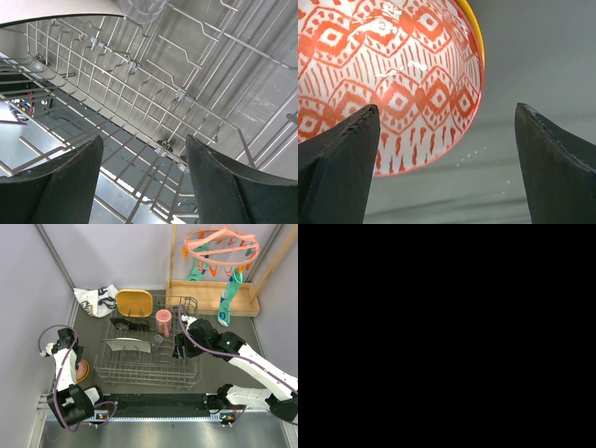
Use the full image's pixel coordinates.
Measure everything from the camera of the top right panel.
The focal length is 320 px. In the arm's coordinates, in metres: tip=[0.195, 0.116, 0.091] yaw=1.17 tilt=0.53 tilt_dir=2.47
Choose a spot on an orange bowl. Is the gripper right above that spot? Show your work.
Orange bowl: at (361, 58)
Spot straight below the gripper: (434, 74)
Gap right in the image ~ -0.043 m
Gap up in the image ~ 0.009 m
Image right, in the arm's axes = (cos(yaw), sin(yaw)) = (cos(1.17), sin(1.17)) = (0.390, 0.921)
Image up, in the arm's axes = (-sin(yaw), cos(yaw)) = (-0.921, 0.390)
Move = gap right * image right + gap up * image up = -0.043 * (0.390, 0.921) + 0.009 * (-0.921, 0.390) = (-0.025, -0.036) m
Goal = tip + move = (0.195, 0.116) + (-0.025, -0.036) = (0.170, 0.080) m
Distance to move = sqrt((-0.025)**2 + (-0.036)**2) = 0.044 m
Lined up (within 0.02 m)? 0.044 >= 0.02, so no
